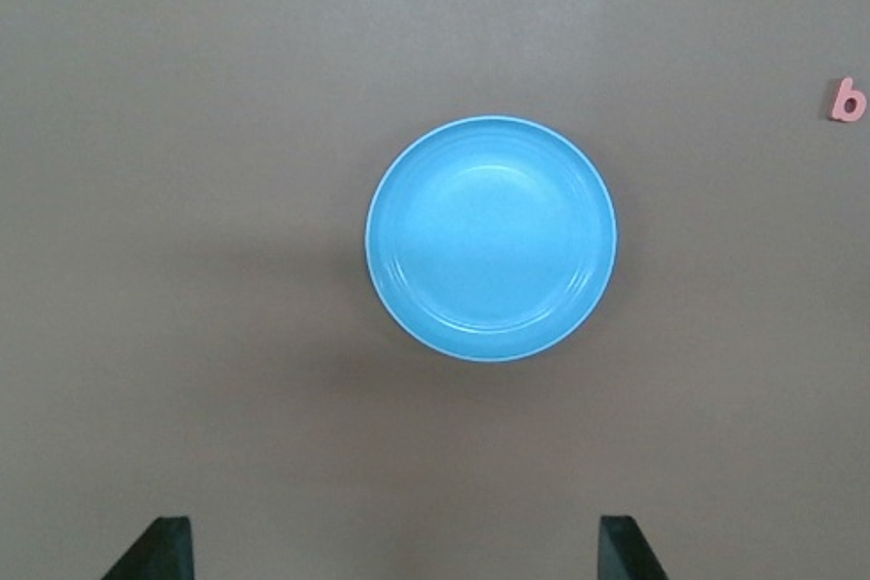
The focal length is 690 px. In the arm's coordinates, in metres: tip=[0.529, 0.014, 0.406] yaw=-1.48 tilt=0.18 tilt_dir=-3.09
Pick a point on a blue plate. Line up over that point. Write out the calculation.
Blue plate: at (490, 232)
Where the gripper would land: (432, 216)
Gap right in the image ≈ 0.047 m
Gap up in the image ≈ -0.013 m
Image right, in the arm's axes = (cos(yaw), sin(yaw)) = (cos(-1.48), sin(-1.48)) = (0.091, -0.996)
Image up, in the arm's axes = (-sin(yaw), cos(yaw)) = (0.996, 0.091)
Move = gap right * image right + gap up * image up = 0.047 * (0.091, -0.996) + (-0.013) * (0.996, 0.091) = (-0.009, -0.048) m
New position = tip + move = (0.529, 0.014) + (-0.009, -0.048) = (0.520, -0.034) m
Length of the move = sqrt((-0.009)^2 + (-0.048)^2) = 0.049 m
Lined up before moving (within 0.02 m)? 0.049 >= 0.02, so no
